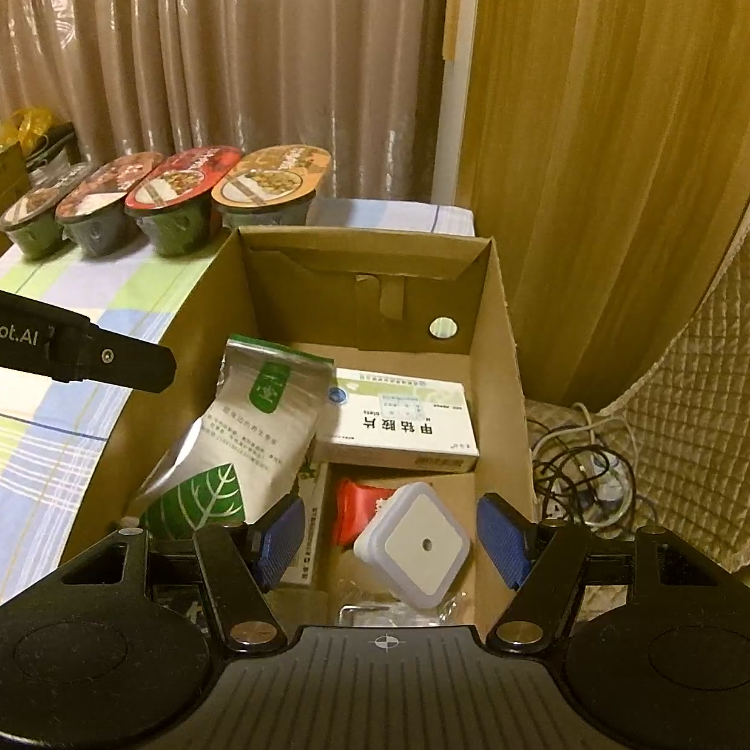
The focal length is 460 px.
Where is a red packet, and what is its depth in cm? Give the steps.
Position in the image: (354, 508)
Edges: (353, 543), (366, 485)
Size in pixels = sqrt((366 - 353)**2 + (543 - 485)**2) = 59 px
True size ~ 4.1 cm
Depth = focal length * true size / size in pixels = 460 * 4.1 / 59 = 32.0 cm
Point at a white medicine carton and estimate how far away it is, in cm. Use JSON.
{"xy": [406, 423], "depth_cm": 32.9}
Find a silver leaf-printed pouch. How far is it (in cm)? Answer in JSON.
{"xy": [242, 441], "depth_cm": 24.5}
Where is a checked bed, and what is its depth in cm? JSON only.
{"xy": [11, 459], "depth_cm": 33.3}
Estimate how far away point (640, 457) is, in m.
0.72
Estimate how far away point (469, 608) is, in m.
0.27
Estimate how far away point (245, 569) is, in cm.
7.4
